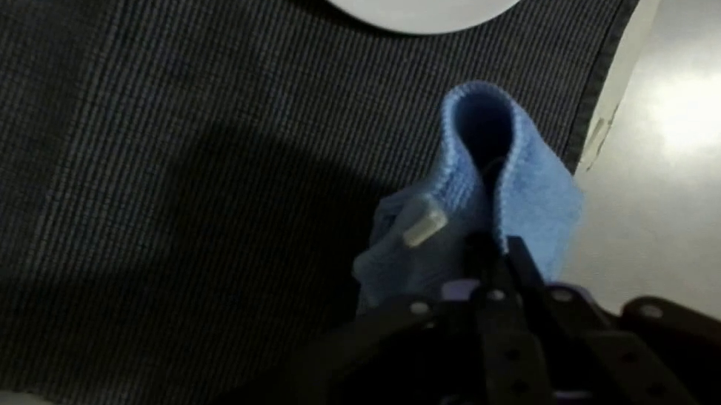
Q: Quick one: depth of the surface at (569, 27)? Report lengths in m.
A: about 0.253 meters
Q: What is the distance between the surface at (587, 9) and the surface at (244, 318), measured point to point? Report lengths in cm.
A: about 21.5 centimeters
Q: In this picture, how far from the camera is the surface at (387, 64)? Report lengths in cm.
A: about 24.3 centimeters
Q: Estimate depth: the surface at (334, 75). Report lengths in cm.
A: about 24.1 centimeters
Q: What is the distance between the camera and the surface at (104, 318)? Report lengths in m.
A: about 0.240 meters
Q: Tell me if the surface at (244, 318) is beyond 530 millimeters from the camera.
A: nope
